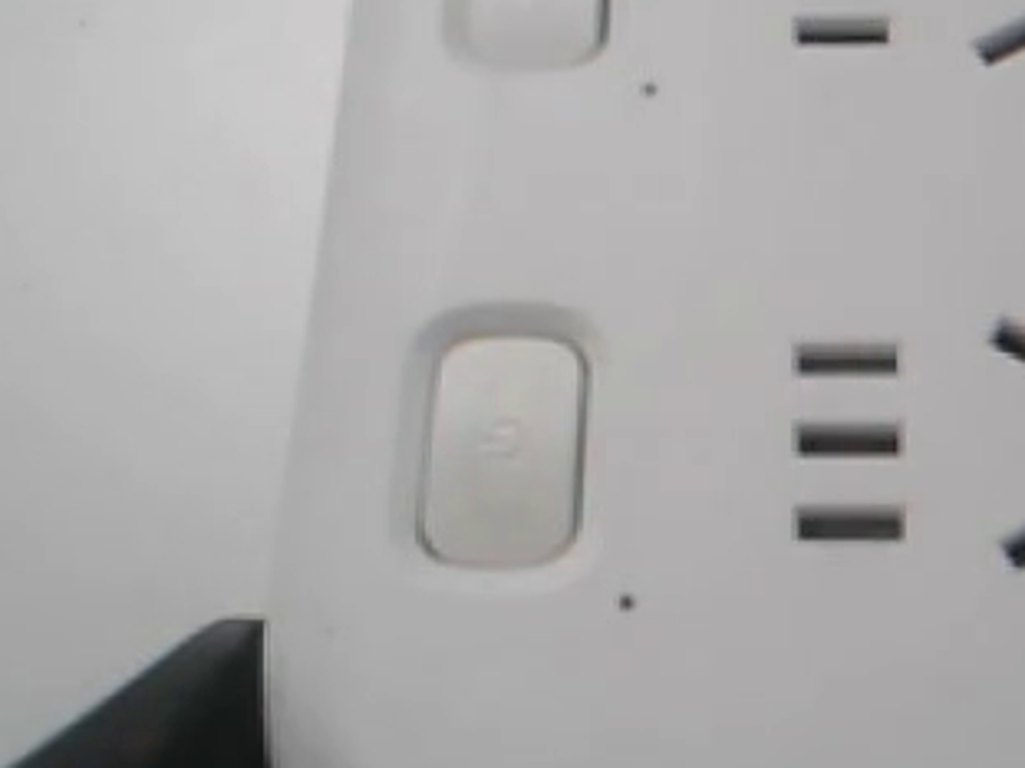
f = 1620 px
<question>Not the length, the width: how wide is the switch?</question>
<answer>approximately 1.0 centimeters</answer>
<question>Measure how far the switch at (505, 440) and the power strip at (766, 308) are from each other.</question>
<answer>approximately 2.0 centimeters</answer>
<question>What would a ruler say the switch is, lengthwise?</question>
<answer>approximately 1.6 centimeters</answer>
